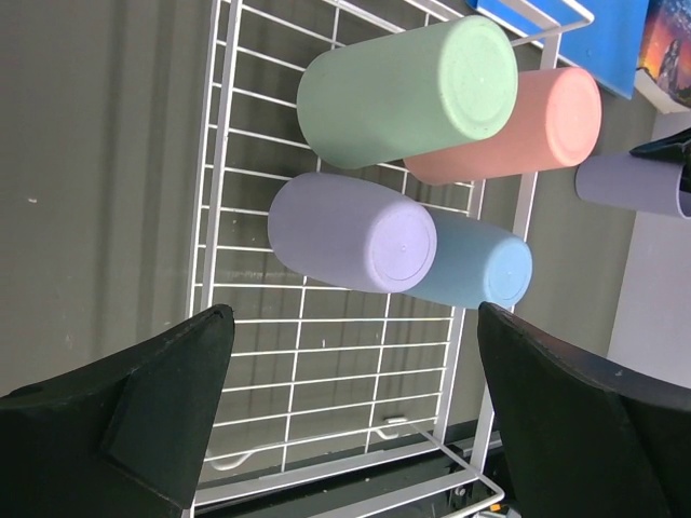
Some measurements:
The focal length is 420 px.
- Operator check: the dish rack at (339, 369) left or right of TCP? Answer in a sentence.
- The side of the gripper that the dish rack at (339, 369) is on is the left.
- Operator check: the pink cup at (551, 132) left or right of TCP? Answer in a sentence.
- The side of the gripper that the pink cup at (551, 132) is on is the right.
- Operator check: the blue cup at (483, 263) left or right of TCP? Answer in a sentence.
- The side of the gripper that the blue cup at (483, 263) is on is the right.
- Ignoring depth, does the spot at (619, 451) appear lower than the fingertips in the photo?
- Yes.
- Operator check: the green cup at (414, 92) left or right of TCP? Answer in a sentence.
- The side of the gripper that the green cup at (414, 92) is on is the right.
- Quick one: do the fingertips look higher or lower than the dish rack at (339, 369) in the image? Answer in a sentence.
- The fingertips are higher in the image.
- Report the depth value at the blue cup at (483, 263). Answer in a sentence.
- The depth at the blue cup at (483, 263) is 27.7 centimeters.
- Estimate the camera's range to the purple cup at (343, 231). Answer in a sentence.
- Measured from the camera, the purple cup at (343, 231) is 23.0 centimeters away.
